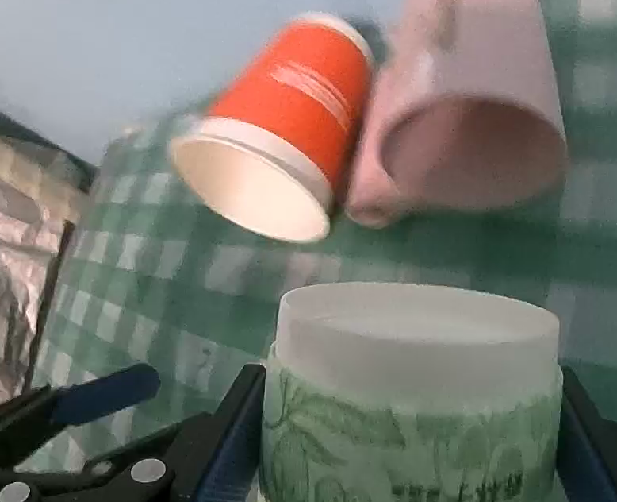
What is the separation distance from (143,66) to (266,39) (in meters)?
0.137

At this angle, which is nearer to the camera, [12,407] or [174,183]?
[12,407]

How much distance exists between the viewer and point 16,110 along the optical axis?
1.803 feet

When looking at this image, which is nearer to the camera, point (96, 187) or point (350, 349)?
point (350, 349)

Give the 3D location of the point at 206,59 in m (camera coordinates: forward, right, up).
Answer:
(0.389, -0.091, 0.159)

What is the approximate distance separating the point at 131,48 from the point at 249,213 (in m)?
0.230

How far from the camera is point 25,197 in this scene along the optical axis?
23.96 inches

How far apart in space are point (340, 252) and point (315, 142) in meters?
0.057

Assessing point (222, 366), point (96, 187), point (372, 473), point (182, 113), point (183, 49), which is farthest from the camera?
point (96, 187)

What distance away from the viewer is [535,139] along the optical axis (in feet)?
0.570

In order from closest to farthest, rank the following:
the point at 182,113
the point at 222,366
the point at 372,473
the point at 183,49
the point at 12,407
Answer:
the point at 372,473 → the point at 12,407 → the point at 222,366 → the point at 183,49 → the point at 182,113

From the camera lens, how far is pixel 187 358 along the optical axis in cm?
29.3

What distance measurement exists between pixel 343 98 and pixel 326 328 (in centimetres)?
18.3

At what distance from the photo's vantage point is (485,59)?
5.94 inches

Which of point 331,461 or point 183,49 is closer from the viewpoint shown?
point 331,461

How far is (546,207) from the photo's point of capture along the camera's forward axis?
18.7 centimetres

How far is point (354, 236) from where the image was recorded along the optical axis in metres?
0.248

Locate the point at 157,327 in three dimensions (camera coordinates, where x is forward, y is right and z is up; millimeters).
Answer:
(327, -106, -52)

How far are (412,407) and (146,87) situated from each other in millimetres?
451

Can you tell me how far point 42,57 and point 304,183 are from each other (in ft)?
1.278

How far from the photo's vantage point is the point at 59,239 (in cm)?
63.9

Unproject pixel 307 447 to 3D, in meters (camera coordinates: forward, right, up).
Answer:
(0.084, -0.001, -0.035)

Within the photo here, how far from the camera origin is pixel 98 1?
1.116 ft
